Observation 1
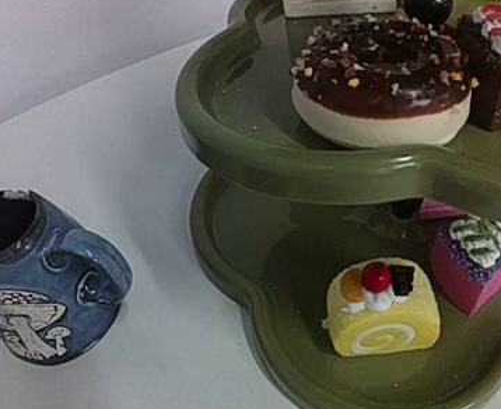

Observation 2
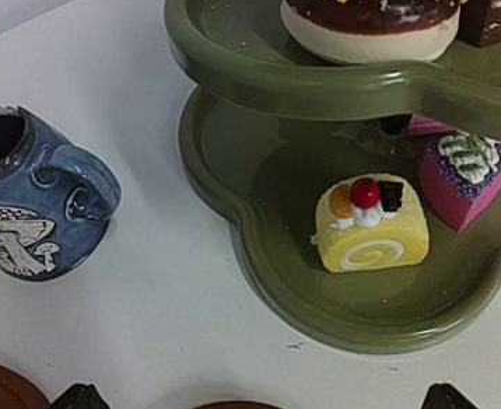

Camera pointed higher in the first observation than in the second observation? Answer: Yes
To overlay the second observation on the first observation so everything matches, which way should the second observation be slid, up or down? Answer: Down
